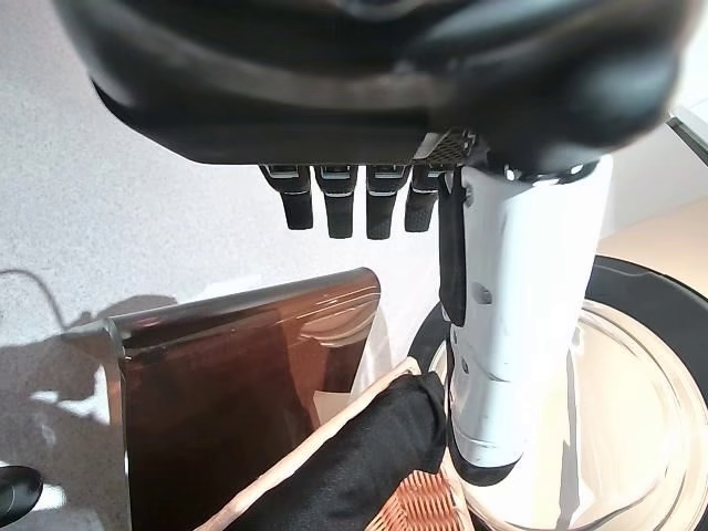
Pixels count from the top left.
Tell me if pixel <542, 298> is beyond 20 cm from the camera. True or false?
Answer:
false
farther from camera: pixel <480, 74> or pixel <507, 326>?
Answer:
Pixel <507, 326>.
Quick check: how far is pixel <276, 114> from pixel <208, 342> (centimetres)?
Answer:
approx 30.3 cm
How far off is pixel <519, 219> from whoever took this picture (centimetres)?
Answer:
Around 7.1 cm.
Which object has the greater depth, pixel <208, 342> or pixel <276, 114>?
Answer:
The farther one is pixel <208, 342>.
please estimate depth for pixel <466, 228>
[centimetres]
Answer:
Around 8.4 cm.
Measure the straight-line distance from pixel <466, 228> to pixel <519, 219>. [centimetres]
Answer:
Straight line: 1.5 cm.
